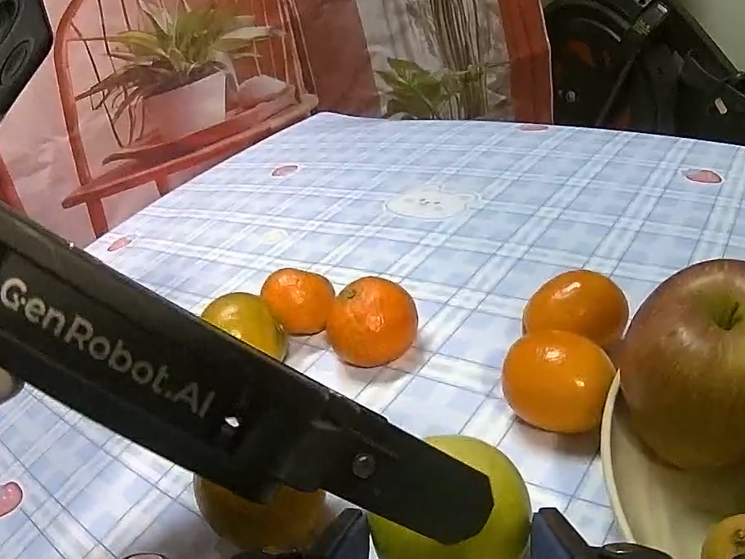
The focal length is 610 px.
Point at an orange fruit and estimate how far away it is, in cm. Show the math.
Pixel: (556, 376)
Endpoints: (504, 364), (606, 395)
Size in pixels = √((606 − 504)² + (395 − 364)²) = 107 px
Physical size ≈ 3.9 cm
Depth = focal length × physical size ÷ size in pixels = 610 × 3.9 ÷ 107 = 22.2 cm
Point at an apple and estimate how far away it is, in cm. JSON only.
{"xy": [720, 358], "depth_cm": 15.6}
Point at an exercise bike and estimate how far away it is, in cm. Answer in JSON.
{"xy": [634, 64], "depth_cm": 106.5}
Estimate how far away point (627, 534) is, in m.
0.15
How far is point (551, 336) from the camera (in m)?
0.22
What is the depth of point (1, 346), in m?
0.07
